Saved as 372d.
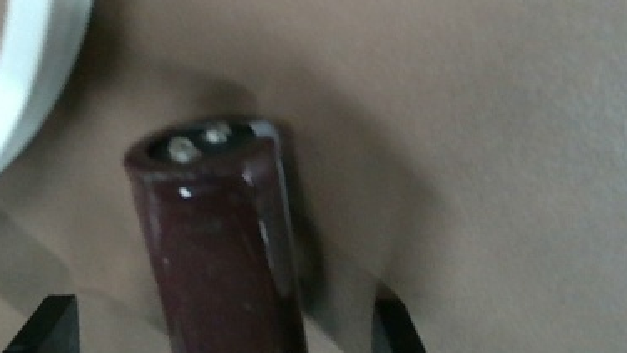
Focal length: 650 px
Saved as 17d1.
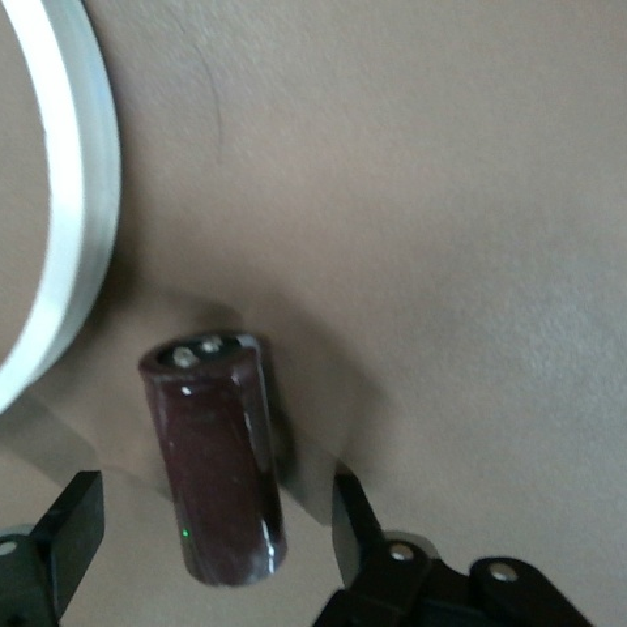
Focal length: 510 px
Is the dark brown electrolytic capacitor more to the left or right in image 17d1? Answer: Left
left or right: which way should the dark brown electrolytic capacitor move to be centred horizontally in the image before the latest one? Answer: Right
